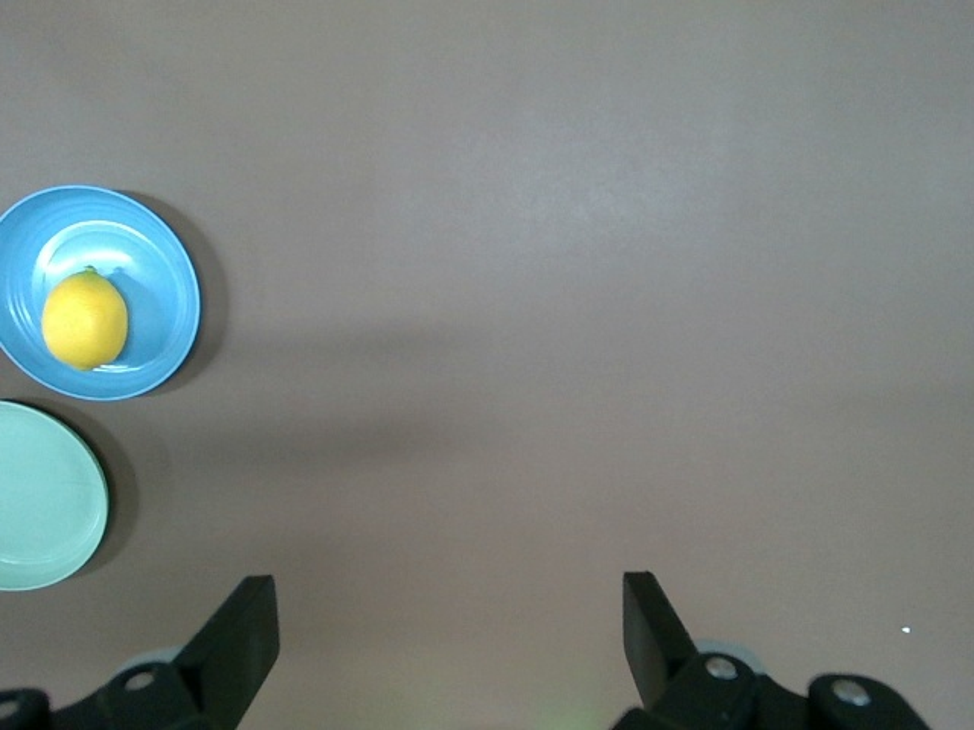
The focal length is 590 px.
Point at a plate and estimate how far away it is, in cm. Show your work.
Position in the image: (66, 228)
Edges: (100, 187), (100, 399)
Size in the image = 399 − 187 = 212 px
Actual size ≈ 19.3 cm
Depth = focal length × actual size ÷ size in the image = 590 × 19.3 ÷ 212 = 53.7 cm
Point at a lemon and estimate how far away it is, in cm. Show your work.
Position in the image: (85, 312)
Edges: (58, 283), (111, 361)
Size in the image = √((111 − 58)² + (361 − 283)²) = 94 px
Actual size ≈ 7.6 cm
Depth = focal length × actual size ÷ size in the image = 590 × 7.6 ÷ 94 = 47.7 cm
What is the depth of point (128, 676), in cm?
10.3
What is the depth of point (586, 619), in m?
0.627
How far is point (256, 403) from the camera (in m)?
0.579
